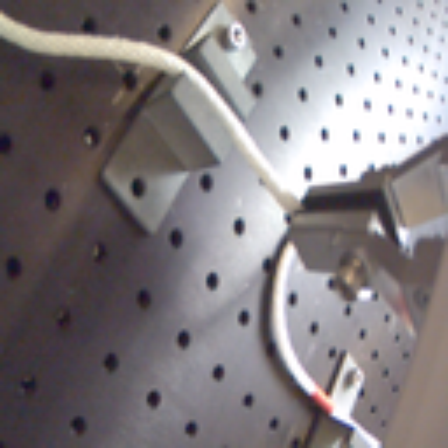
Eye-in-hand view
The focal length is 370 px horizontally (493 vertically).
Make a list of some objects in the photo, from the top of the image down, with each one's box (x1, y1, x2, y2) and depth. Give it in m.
1. gray metal bracket: [102, 4, 256, 234]; 0.146 m
2. white rope cable: [0, 10, 301, 214]; 0.119 m
3. metal screw: [224, 21, 248, 49]; 0.175 m
4. white rope cable: [270, 242, 382, 448]; 0.196 m
5. gray metal bracket: [304, 354, 364, 448]; 0.237 m
6. metal screw: [346, 368, 364, 388]; 0.240 m

